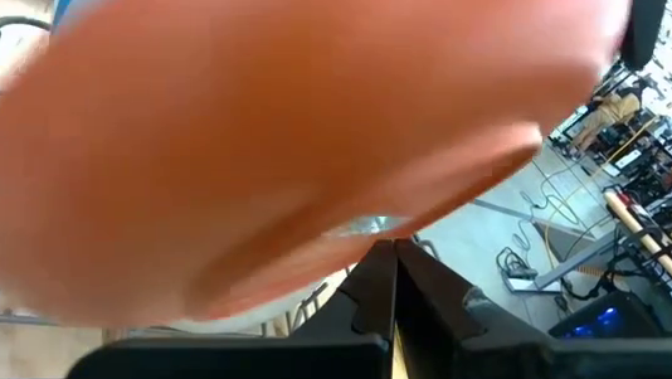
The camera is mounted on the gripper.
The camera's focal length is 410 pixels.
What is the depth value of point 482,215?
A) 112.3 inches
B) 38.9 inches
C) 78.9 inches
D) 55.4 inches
A)
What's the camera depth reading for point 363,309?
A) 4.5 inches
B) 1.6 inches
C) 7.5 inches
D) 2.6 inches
D)
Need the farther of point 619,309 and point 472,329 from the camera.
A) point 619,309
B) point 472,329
A)
